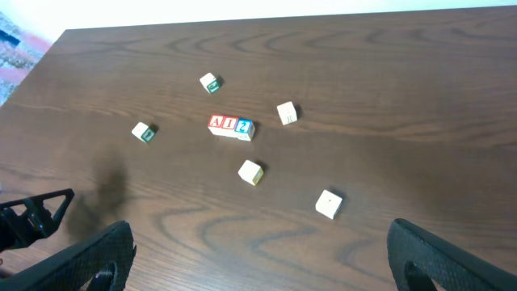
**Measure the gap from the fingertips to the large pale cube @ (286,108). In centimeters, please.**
43.6 cm

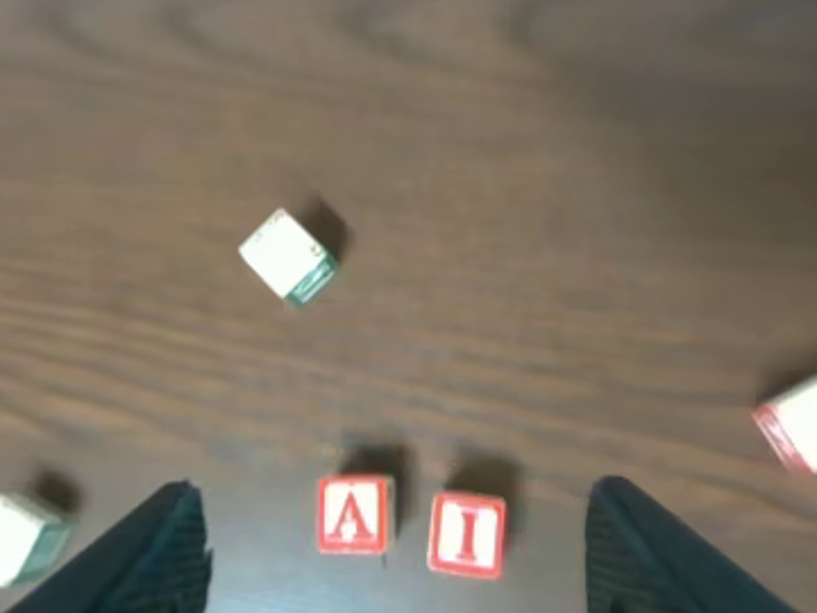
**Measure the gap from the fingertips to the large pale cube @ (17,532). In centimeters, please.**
31.3 cm

